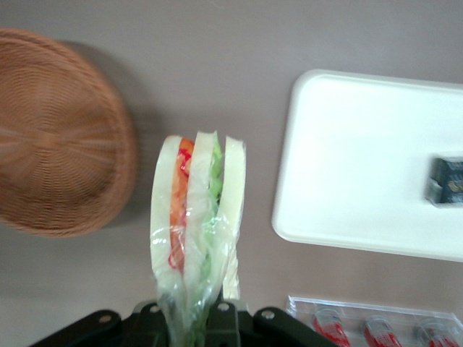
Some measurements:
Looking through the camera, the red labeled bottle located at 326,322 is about 50 cm away.
